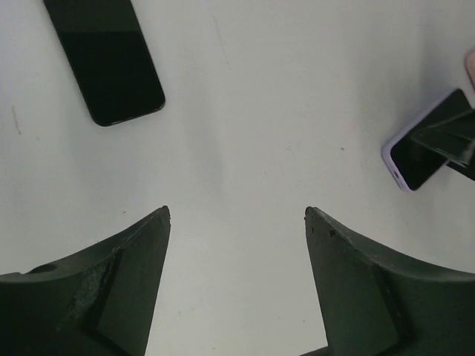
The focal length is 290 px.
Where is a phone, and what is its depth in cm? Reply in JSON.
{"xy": [99, 33], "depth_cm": 26.2}
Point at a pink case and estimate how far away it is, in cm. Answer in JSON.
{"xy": [387, 150], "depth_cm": 36.3}
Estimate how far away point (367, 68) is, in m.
0.350
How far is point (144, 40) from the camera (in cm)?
27.4
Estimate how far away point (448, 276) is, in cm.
5.9
